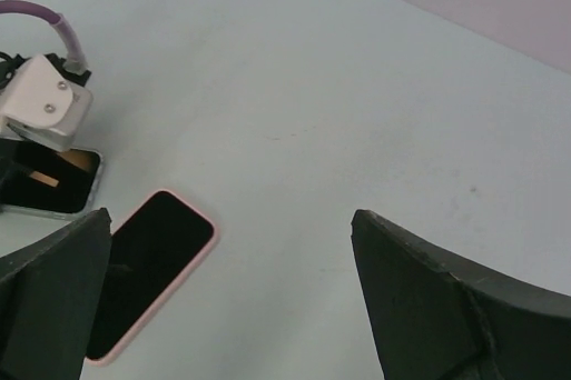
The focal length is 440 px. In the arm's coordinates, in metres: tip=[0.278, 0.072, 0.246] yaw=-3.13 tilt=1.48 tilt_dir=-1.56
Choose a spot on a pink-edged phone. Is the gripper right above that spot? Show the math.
Pink-edged phone: pixel (166, 238)
Going straight down, the gripper lands at: (217, 354)
Offset right in the picture ≈ -0.047 m
Offset up in the picture ≈ 0.094 m
Picture right, in the arm's axes = (cos(yaw), sin(yaw)) = (cos(-3.13), sin(-3.13)) = (-1.000, -0.012)
Picture up, in the arm's axes = (-sin(yaw), cos(yaw)) = (0.012, -1.000)
Move = offset right · picture right + offset up · picture up = -0.047 · (-1.000, -0.012) + 0.094 · (0.012, -1.000) = (0.048, -0.093) m
Target = tip + move = (0.278, 0.072) + (0.048, -0.093) = (0.326, -0.021) m
Distance to move = √(0.048² + (-0.093)²) = 0.105 m
Lined up (within 0.02 m)? 0.105 ≥ 0.02, so no
